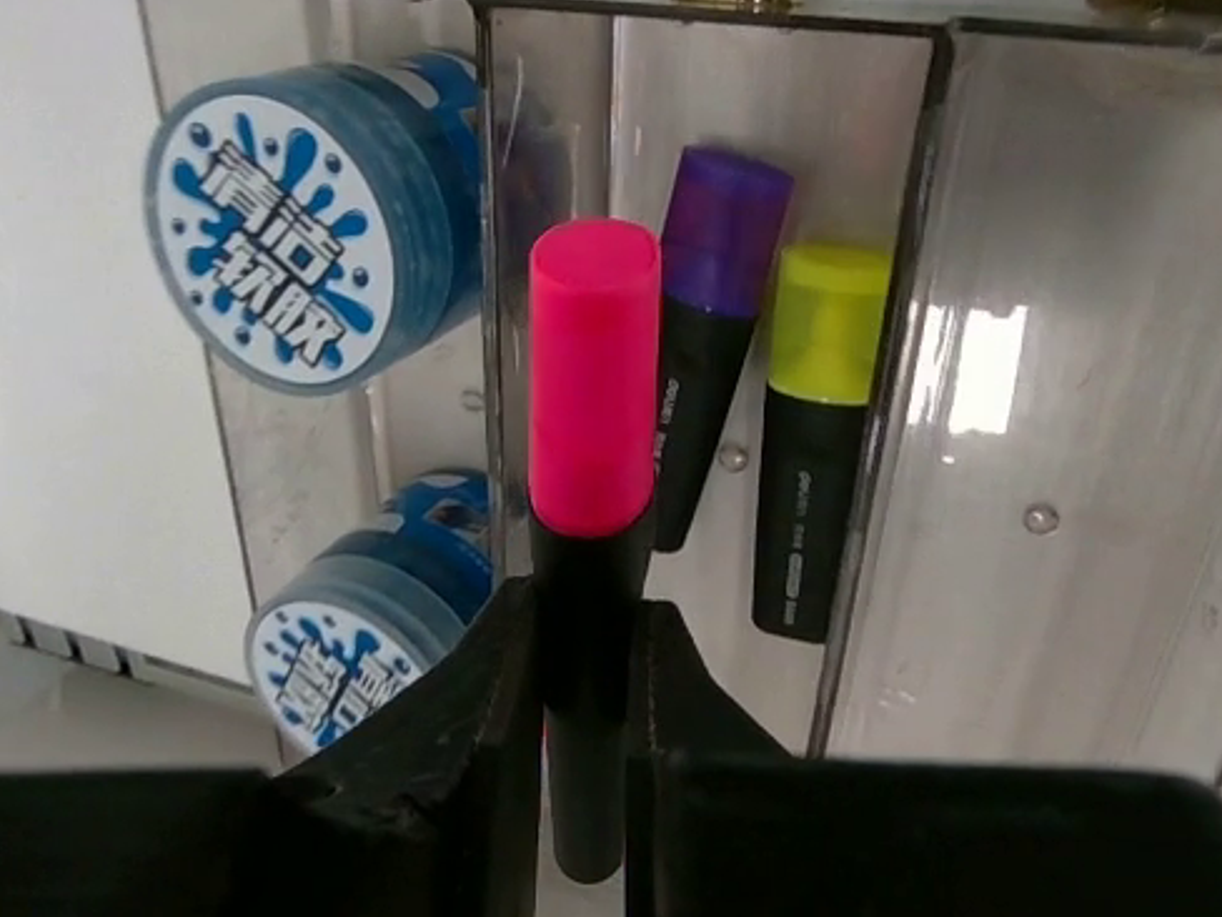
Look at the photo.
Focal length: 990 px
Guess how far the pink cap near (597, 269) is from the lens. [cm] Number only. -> 10.7
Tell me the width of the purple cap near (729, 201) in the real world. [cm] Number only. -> 2.6
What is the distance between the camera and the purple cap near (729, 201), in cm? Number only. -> 21.8
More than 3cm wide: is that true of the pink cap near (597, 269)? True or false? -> false
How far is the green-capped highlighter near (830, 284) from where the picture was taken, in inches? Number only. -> 8.5
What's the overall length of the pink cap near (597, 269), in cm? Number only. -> 3.8
